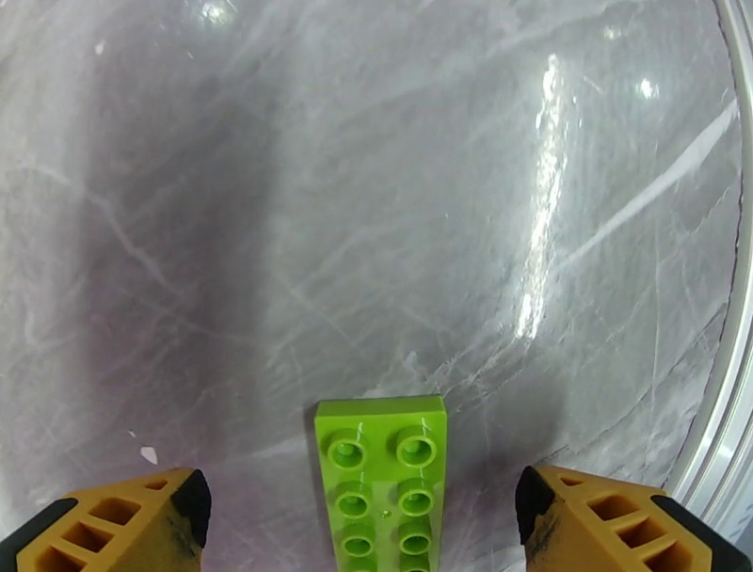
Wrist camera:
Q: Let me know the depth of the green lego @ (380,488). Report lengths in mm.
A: 91 mm
